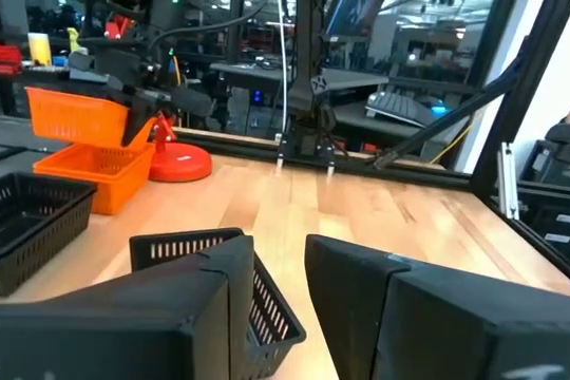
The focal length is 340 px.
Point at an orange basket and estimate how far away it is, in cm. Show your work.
Pixel: (73, 117)
Endpoints: (31, 111), (148, 131)
Apparent size = sqrt((148 - 31)^2 + (131 - 111)^2) = 119 px
Actual size ≈ 15.4 cm
Distance = focal length * actual size / apparent size = 340 * 15.4 / 119 = 44.0 cm
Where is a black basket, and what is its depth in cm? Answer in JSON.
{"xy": [7, 225], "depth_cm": 40.9}
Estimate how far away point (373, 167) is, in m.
0.72
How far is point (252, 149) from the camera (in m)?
0.75
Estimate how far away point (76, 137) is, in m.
0.46
